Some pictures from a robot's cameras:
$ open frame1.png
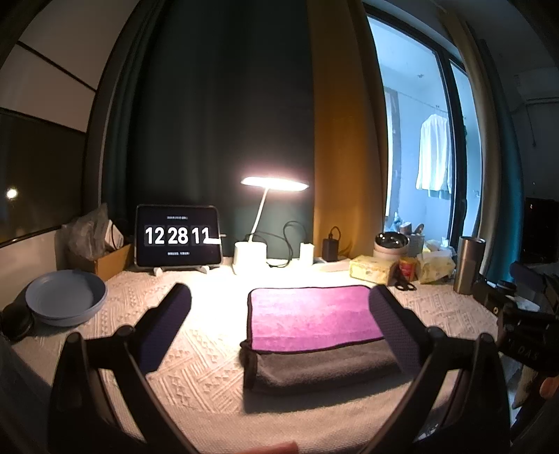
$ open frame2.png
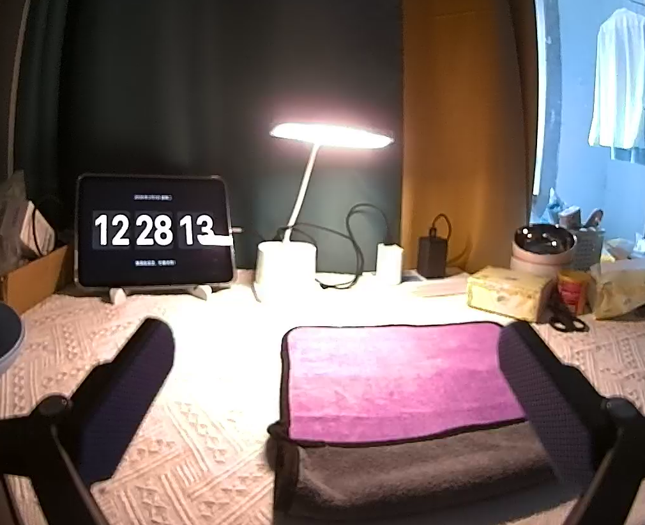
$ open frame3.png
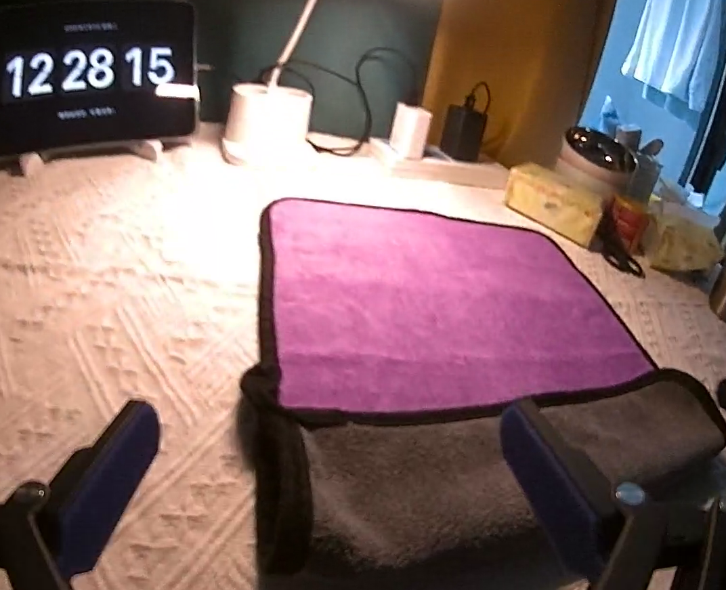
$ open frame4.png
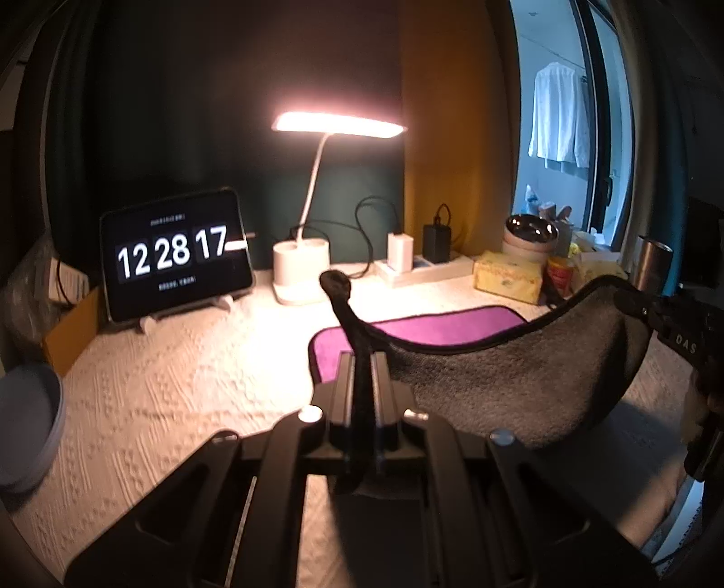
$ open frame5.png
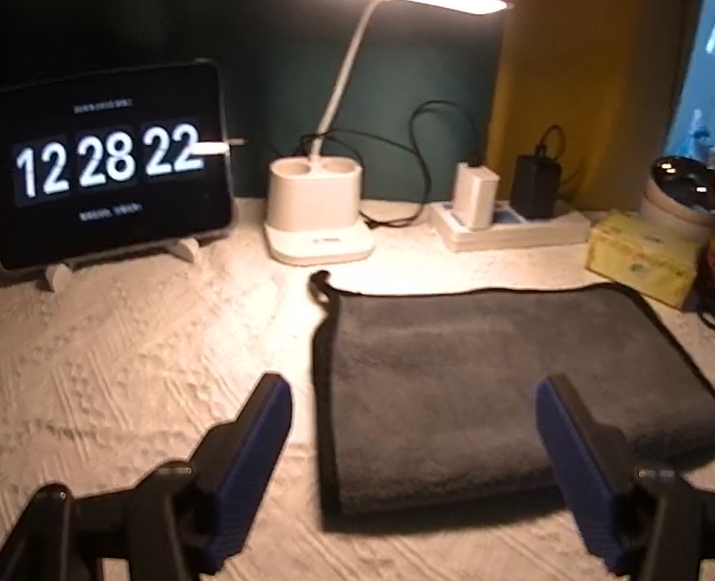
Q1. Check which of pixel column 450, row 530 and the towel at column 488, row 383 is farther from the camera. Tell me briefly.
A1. The towel at column 488, row 383, by depth.

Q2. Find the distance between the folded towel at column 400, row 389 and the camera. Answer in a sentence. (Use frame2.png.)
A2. I'd estimate 14.5 inches.

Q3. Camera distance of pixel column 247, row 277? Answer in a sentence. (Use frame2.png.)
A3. I'd say 26.3 inches.

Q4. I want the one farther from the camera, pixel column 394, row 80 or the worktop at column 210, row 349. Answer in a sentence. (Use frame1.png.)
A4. Pixel column 394, row 80 is farther.

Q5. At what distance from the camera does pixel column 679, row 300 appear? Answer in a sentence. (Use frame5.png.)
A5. The depth is 14.7 inches.

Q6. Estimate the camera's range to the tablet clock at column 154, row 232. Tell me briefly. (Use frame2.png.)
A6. 21.9 inches.

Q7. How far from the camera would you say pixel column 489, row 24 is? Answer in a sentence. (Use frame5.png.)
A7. That's 16.3 inches.

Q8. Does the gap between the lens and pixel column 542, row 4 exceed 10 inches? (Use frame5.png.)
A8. Yep

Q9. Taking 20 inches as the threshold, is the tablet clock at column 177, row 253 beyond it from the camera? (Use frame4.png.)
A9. Nope

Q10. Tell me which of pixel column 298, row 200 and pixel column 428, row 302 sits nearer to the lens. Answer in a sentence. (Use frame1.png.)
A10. The nearer one is pixel column 428, row 302.

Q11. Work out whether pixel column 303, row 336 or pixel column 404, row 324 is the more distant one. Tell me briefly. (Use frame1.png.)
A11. pixel column 303, row 336

